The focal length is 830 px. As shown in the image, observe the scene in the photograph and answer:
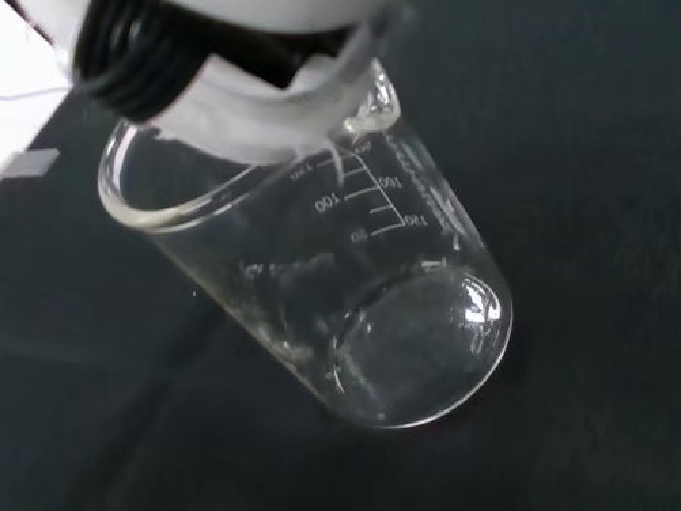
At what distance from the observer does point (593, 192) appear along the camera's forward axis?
246 millimetres

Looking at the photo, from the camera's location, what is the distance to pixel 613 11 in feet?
0.969

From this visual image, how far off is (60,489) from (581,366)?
17.8 cm

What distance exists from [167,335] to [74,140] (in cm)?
20.3

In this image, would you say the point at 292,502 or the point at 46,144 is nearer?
the point at 292,502

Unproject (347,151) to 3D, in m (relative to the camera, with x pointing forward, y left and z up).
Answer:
(0.183, -0.002, 0.023)

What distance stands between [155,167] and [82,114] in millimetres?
311

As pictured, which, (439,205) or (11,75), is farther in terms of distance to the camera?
(11,75)

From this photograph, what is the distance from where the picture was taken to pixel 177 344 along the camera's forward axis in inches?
11.87

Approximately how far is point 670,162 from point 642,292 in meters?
0.046

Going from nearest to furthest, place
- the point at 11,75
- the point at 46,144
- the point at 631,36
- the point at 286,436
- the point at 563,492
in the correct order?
1. the point at 563,492
2. the point at 286,436
3. the point at 631,36
4. the point at 46,144
5. the point at 11,75

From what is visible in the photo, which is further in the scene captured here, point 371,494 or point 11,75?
point 11,75

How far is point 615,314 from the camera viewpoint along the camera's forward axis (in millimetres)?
215

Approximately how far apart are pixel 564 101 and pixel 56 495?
215 millimetres

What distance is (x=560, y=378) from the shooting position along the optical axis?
0.692 feet

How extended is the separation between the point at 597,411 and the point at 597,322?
0.086 feet

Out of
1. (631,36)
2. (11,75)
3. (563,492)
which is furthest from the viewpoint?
(11,75)

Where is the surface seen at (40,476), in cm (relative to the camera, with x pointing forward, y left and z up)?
(29.2, 10.4, -7.7)

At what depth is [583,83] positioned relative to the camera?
279mm

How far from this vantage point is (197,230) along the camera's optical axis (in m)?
0.174

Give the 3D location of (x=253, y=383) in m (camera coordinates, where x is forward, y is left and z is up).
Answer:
(0.267, 0.028, -0.041)

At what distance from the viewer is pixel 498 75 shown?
307 mm

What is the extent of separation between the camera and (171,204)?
0.640 feet
